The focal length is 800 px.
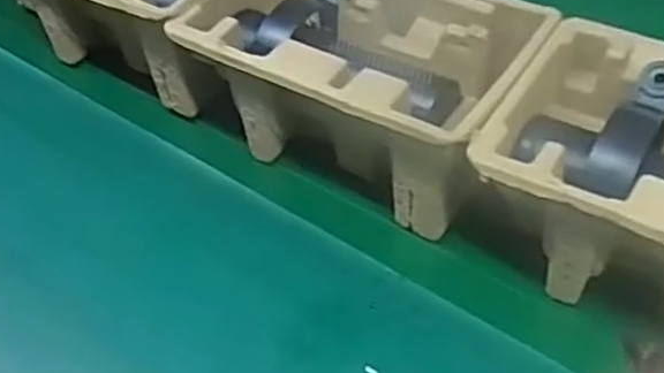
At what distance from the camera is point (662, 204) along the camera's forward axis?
41.6cm

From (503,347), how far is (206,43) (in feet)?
0.88

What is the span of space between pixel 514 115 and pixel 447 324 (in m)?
0.13

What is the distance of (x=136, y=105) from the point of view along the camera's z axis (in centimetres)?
62.9

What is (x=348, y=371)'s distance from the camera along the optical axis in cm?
46.7

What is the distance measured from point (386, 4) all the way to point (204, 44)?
137 millimetres

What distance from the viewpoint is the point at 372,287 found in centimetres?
50.9

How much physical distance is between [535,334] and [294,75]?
8.34 inches

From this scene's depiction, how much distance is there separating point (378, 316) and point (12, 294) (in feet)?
0.76

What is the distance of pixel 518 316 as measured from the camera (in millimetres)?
493

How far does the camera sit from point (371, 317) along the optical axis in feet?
1.62

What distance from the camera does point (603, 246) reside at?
46.0 cm

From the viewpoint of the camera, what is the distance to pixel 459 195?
527 mm

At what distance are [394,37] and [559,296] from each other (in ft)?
0.68

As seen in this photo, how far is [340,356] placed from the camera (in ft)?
1.55

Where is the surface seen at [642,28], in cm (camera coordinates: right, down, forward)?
(32.2, -16.6, 86.8)

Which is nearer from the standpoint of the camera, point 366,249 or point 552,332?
point 552,332

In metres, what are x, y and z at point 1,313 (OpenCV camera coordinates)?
(-0.205, 0.079, 0.479)

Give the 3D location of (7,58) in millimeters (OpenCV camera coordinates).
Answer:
(-283, -112, 672)
